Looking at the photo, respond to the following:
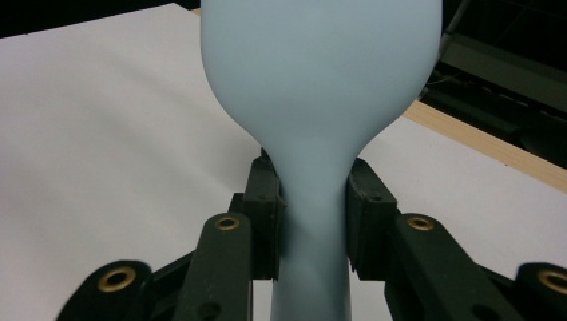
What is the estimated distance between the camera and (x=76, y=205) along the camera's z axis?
23.7cm

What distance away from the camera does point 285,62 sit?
2.61 inches

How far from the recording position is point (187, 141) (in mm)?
303

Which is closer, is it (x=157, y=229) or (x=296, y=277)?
(x=296, y=277)

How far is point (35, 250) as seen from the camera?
207 mm

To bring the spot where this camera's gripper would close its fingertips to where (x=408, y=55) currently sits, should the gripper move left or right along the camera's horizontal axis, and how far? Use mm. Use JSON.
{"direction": "right", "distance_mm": 20}

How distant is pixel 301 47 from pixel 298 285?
6.0cm

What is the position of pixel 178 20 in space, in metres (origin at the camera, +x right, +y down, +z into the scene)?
(-0.180, -0.240, 0.498)

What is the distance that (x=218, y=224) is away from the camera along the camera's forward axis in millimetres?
64

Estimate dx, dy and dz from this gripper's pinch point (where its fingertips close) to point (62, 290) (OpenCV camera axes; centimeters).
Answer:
(-15.6, 8.1, 8.0)

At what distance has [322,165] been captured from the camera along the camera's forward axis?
7.3 cm

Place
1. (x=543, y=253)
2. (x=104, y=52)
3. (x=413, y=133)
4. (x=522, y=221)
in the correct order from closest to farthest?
(x=543, y=253) < (x=522, y=221) < (x=413, y=133) < (x=104, y=52)

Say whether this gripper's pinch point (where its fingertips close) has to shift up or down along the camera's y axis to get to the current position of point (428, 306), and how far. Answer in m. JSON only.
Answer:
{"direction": "down", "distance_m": 0.018}

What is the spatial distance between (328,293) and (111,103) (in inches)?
13.36

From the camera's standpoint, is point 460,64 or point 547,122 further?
point 547,122

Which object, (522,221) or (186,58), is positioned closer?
(522,221)

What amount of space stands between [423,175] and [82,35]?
1.637 feet

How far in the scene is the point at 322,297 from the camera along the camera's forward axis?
7.8 cm

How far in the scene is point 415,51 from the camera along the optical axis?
0.222 ft

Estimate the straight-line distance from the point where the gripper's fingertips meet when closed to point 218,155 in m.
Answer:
0.20

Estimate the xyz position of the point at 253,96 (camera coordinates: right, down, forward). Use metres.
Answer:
(-0.007, -0.015, 0.070)

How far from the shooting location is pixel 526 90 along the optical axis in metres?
1.31

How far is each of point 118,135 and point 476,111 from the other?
6.033 ft

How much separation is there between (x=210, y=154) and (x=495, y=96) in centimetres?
204.5

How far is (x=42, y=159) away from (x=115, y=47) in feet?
0.72

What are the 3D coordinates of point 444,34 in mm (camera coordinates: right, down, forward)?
(762, -594, 1361)

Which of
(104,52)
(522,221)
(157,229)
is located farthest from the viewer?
(104,52)
